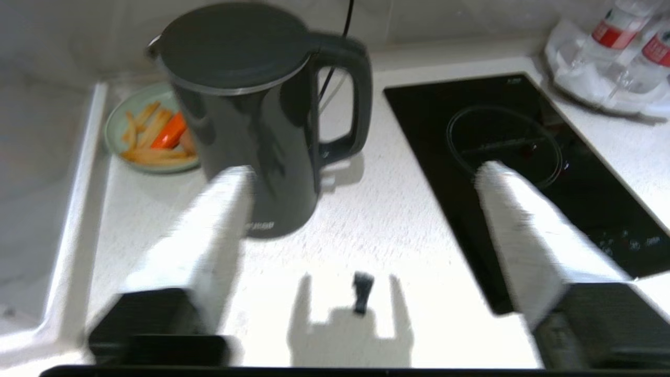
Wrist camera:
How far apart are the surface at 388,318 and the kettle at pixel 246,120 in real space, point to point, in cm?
Around 27.3 cm, point to point.
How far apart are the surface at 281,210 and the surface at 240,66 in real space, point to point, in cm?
Around 18.2 cm, point to point.
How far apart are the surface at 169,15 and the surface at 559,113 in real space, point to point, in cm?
Around 68.4 cm, point to point.
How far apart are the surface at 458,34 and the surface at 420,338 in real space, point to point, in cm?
Around 56.5 cm, point to point.
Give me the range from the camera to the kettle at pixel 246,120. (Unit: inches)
Somewhere near 11.3 in.
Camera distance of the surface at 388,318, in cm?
It's 39.9 cm away.
